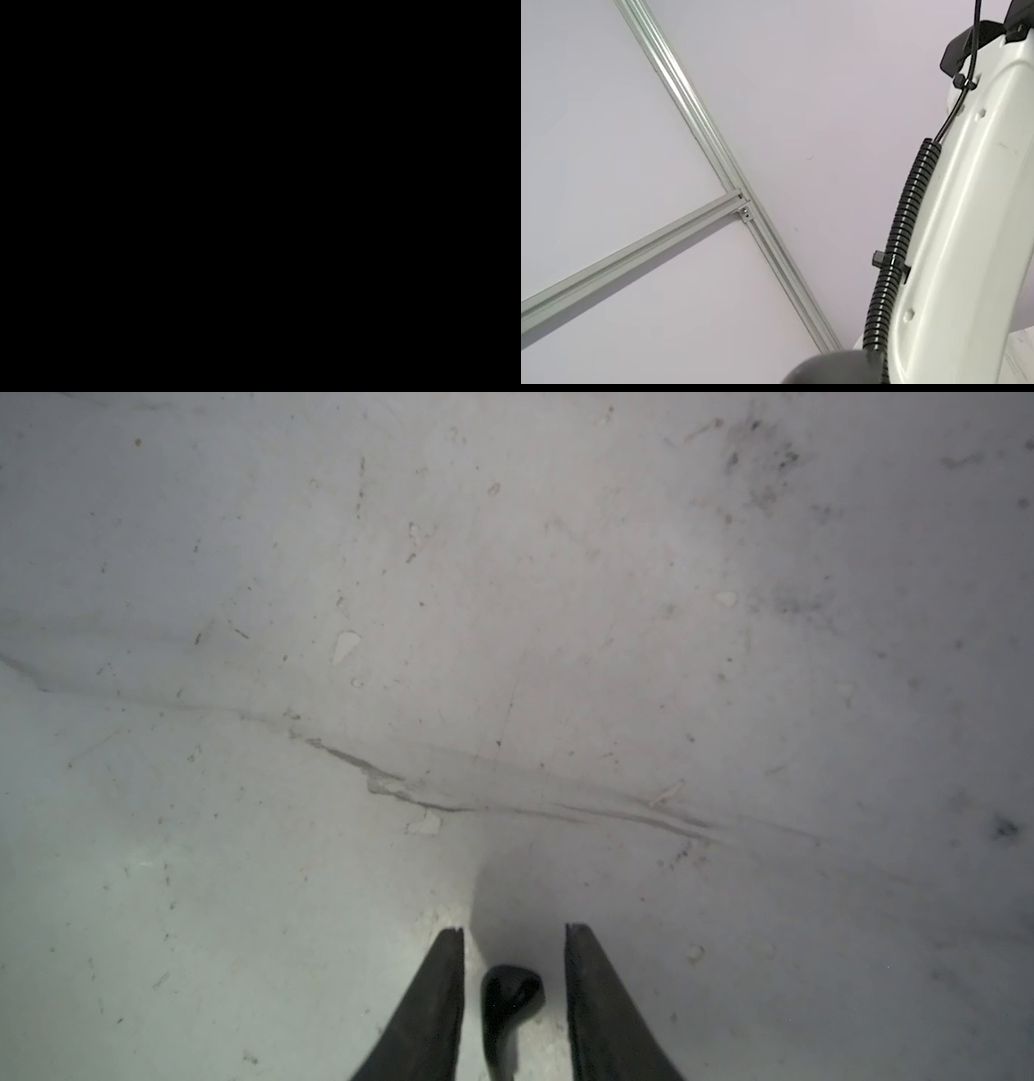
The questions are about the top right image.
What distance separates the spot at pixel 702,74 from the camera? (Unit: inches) 38.9
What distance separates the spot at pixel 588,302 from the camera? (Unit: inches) 29.3
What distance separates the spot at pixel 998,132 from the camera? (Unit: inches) 8.5
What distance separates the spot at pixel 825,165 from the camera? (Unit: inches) 35.9
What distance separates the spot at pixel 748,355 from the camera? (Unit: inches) 35.0
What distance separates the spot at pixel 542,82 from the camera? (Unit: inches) 32.5
